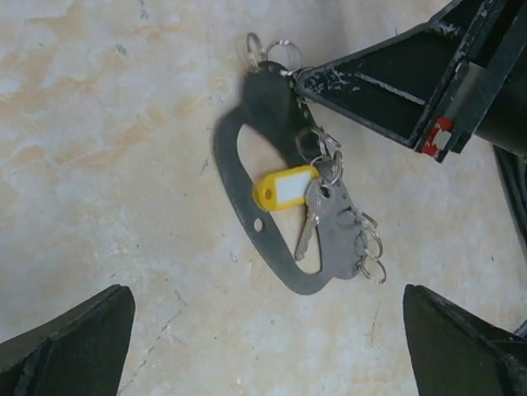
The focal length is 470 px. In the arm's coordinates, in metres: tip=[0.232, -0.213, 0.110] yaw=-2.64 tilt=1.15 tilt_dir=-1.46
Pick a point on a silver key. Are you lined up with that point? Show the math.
Silver key: at (314, 206)
Spot straight below the gripper: (135, 297)
Error right in the image ≈ 0.114 m
Error up in the image ≈ 0.056 m
Image right, in the arm's axes = (cos(yaw), sin(yaw)) = (cos(-2.64), sin(-2.64)) = (-0.877, -0.481)
Image up, in the arm's axes = (-sin(yaw), cos(yaw)) = (0.481, -0.877)
Move = error right × image right + error up × image up = 0.114 × (-0.877, -0.481) + 0.056 × (0.481, -0.877) = (-0.073, -0.104) m
Target = tip + move = (0.232, -0.213) + (-0.073, -0.104) = (0.159, -0.317) m
Length of the move = √((-0.073)² + (-0.104)²) = 0.127 m
Lined up (within 0.02 m)? 0.127 ≥ 0.02, so no
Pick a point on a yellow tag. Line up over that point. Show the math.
Yellow tag: at (285, 187)
Spot straight below the gripper: (135, 297)
Error right in the image ≈ 0.089 m
Error up in the image ≈ 0.064 m
Image right, in the arm's axes = (cos(yaw), sin(yaw)) = (cos(-2.64), sin(-2.64)) = (-0.877, -0.481)
Image up, in the arm's axes = (-sin(yaw), cos(yaw)) = (0.481, -0.877)
Move = error right × image right + error up × image up = 0.089 × (-0.877, -0.481) + 0.064 × (0.481, -0.877) = (-0.047, -0.099) m
Target = tip + move = (0.232, -0.213) + (-0.047, -0.099) = (0.185, -0.312) m
Length of the move = √((-0.047)² + (-0.099)²) = 0.110 m
Lined up to begin with (within 0.02 m)? 0.110 ≥ 0.02, so no
